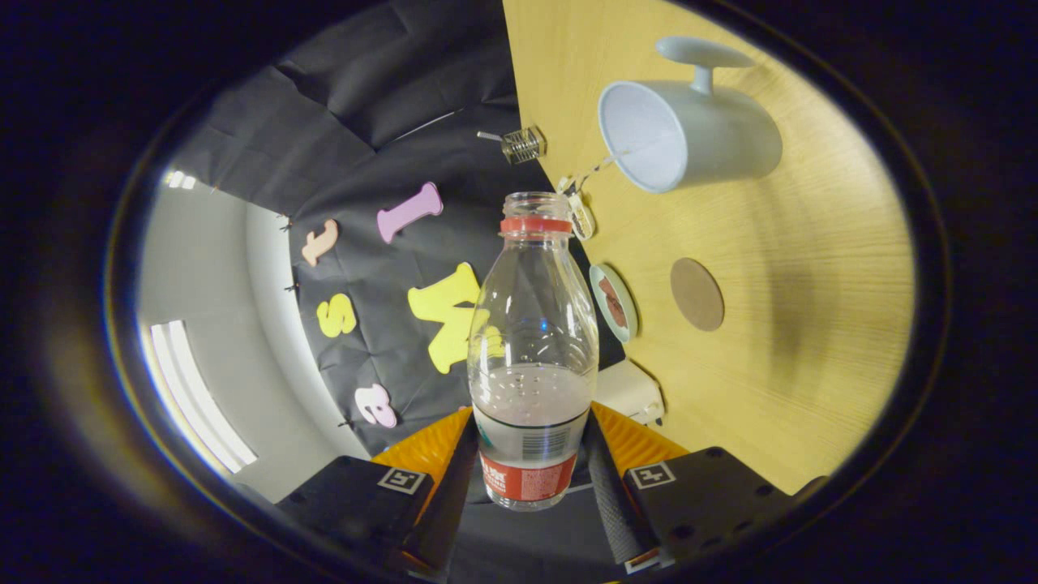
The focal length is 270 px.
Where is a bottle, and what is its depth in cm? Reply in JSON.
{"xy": [535, 329], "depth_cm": 9.9}
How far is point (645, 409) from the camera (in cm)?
47.1
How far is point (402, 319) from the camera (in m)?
0.914
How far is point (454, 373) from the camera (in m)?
0.891
